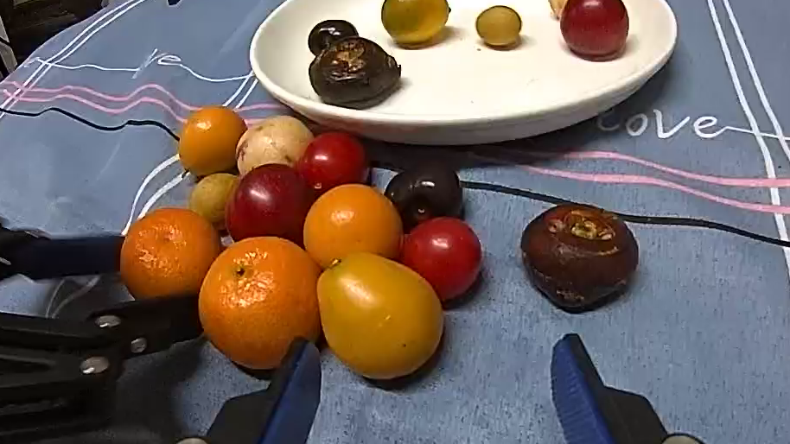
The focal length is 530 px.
Query: Let's figure out how wide the yellow tomato at (x=381, y=313) is. Answer in mm. Answer in a sentence.
Result: I'd estimate 40 mm.
Query: nearer the camera? the small yellow fruit at (x=213, y=193) or the dark brown wrinkled fruit at (x=577, y=251)
Tell me briefly.
Result: The dark brown wrinkled fruit, it seems.
